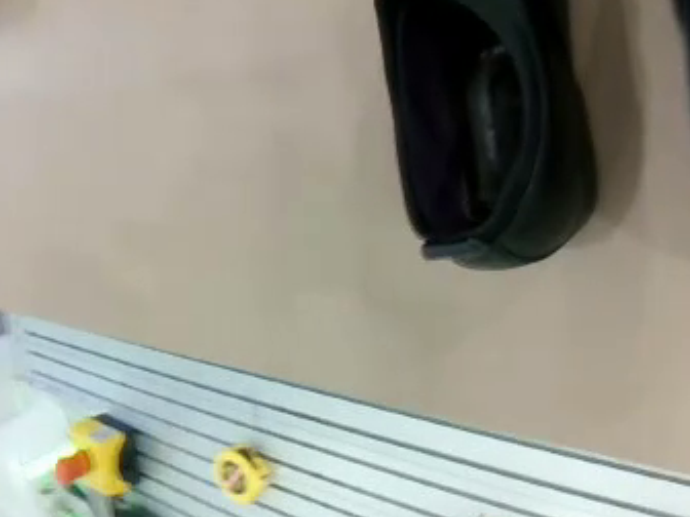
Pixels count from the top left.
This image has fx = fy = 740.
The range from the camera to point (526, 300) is 0.379 m.
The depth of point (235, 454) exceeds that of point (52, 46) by 0.151 m.
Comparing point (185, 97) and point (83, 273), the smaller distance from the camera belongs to point (185, 97).
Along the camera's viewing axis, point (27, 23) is 0.606 m out.
